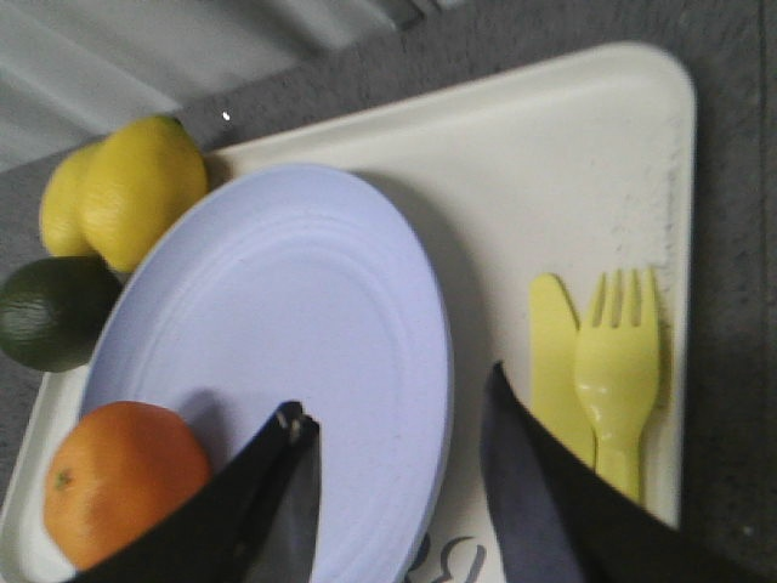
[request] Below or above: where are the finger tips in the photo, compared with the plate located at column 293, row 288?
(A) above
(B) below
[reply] (B) below
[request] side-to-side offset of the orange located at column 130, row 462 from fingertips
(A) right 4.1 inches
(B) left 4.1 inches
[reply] (B) left 4.1 inches
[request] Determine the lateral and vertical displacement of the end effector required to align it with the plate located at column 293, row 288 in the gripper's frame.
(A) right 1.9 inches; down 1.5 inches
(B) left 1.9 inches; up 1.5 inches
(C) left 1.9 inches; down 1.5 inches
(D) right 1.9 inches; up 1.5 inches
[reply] (C) left 1.9 inches; down 1.5 inches
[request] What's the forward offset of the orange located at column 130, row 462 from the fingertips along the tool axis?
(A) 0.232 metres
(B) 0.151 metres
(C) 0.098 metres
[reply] (C) 0.098 metres
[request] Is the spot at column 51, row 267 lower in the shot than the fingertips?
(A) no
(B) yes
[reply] (A) no
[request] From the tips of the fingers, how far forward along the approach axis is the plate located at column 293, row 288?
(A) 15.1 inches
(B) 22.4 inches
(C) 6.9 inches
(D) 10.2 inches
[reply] (C) 6.9 inches
